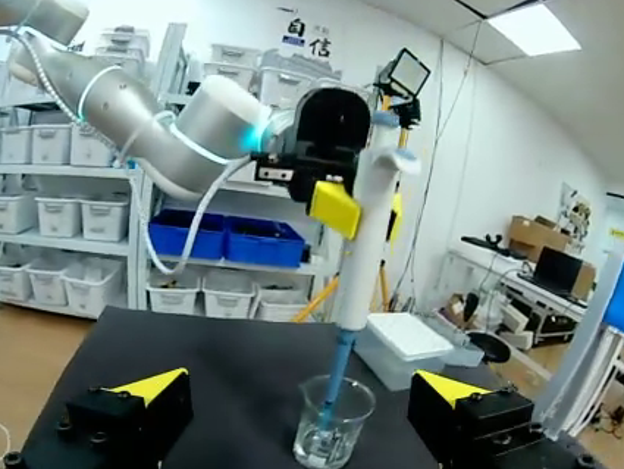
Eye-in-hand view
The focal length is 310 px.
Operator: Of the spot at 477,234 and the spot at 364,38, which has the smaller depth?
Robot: The spot at 364,38.
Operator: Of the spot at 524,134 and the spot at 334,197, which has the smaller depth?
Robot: The spot at 334,197.
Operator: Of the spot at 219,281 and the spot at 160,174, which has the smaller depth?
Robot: The spot at 160,174.
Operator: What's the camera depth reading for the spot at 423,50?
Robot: 7.3 ft.
